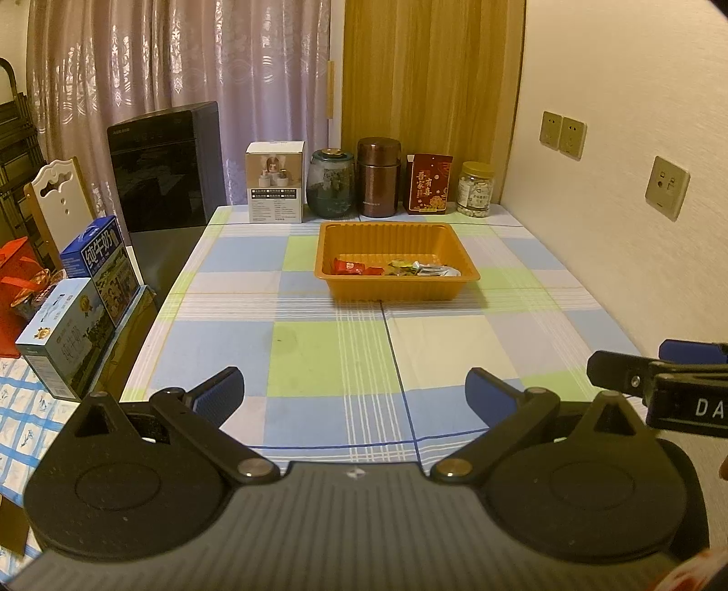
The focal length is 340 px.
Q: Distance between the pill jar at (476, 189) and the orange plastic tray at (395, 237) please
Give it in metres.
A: 0.331 m
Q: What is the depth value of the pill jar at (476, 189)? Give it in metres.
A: The camera is 0.854 m from the pill jar at (476, 189).
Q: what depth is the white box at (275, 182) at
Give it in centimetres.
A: The camera is 75.4 cm from the white box at (275, 182).
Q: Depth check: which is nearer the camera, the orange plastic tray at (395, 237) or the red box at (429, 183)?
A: It looks like the orange plastic tray is nearer.
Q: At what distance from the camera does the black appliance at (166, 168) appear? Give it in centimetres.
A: The camera is 86.9 cm from the black appliance at (166, 168).
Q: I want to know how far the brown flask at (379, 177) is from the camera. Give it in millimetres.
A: Looks like 812 mm.
